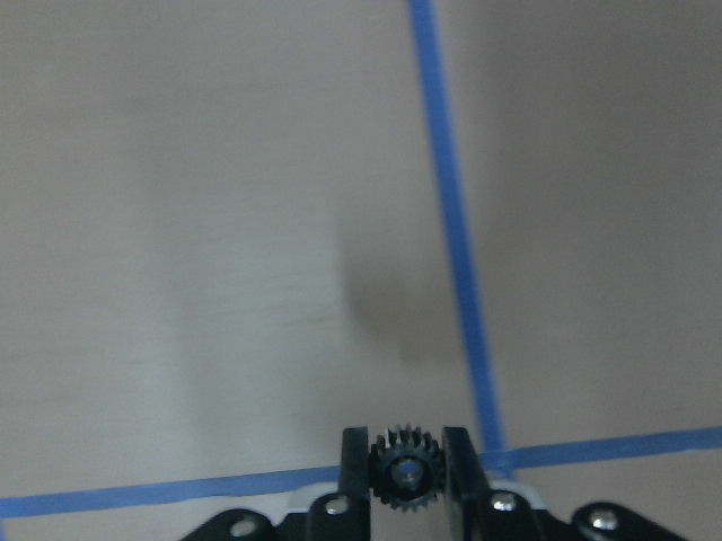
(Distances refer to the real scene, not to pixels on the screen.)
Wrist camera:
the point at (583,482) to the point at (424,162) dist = 15.7 cm
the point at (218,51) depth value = 21.3 cm
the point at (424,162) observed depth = 21.6 cm
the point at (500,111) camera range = 21.2 cm
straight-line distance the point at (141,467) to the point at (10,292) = 9.7 cm
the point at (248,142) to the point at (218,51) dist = 3.8 cm
